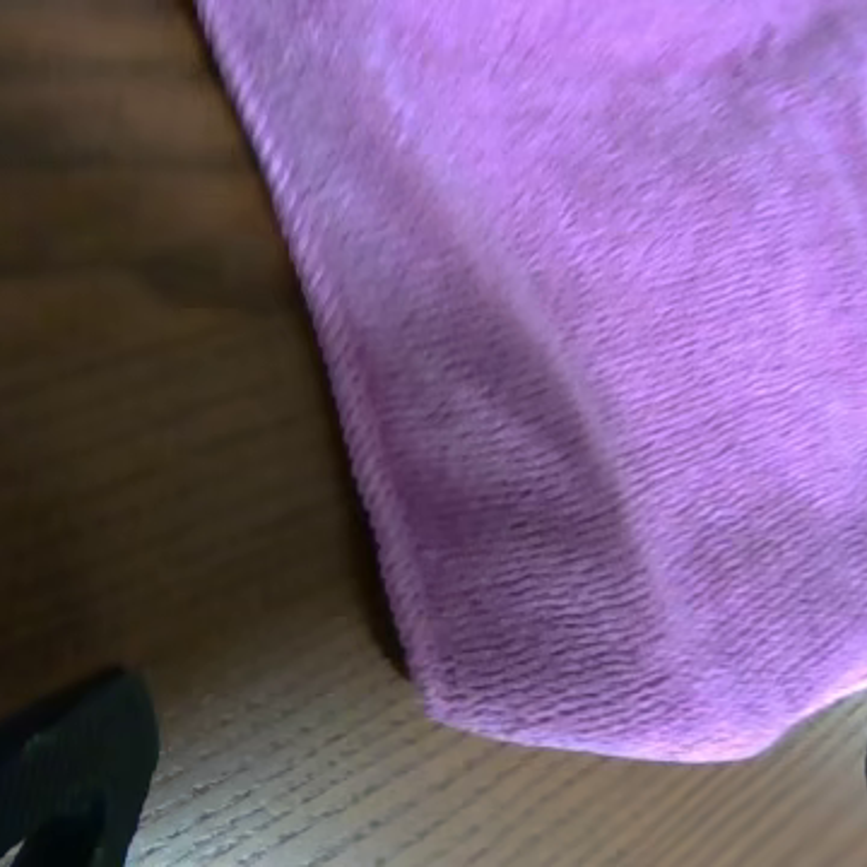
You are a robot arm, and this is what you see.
> How much more forward travel do the fingers need to be level with the purple cloth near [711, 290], in millimetres?
91 mm
> L/R offset to the purple cloth from the tips, in millimetres?
right 44 mm
